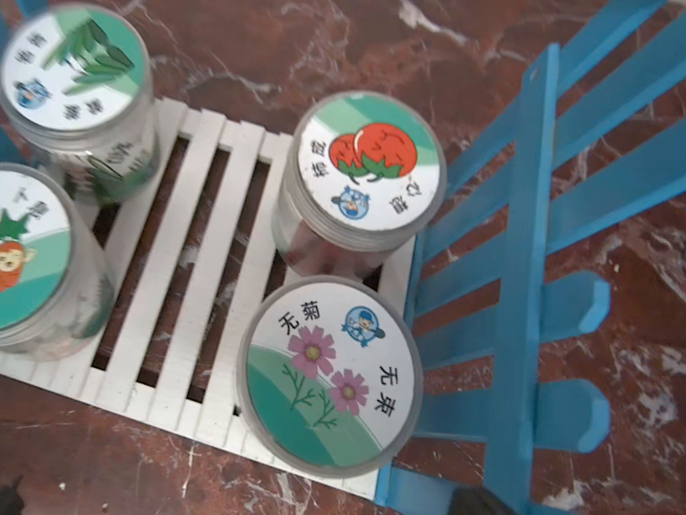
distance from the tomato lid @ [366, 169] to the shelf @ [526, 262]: 8.6cm
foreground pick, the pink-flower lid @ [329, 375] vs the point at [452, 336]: the pink-flower lid @ [329, 375]
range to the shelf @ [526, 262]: 20.5cm
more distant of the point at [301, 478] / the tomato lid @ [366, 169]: the point at [301, 478]
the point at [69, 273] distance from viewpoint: 18.7cm
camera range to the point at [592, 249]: 40.0cm
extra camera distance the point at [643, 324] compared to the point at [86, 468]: 14.0cm
